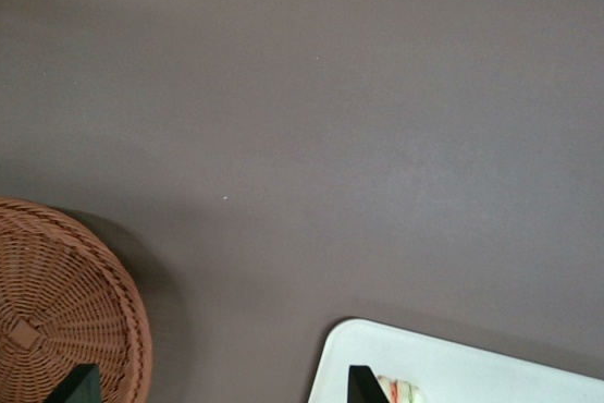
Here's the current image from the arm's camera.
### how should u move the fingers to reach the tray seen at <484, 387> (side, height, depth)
10.0in to the right, 6.1in down, 10.2in forward

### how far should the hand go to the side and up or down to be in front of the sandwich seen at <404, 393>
6.7in to the right, 6.4in down

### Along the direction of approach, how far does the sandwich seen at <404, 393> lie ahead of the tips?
10.3in

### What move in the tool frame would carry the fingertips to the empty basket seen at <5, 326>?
10.0in to the left, 3.6in down, 10.7in forward

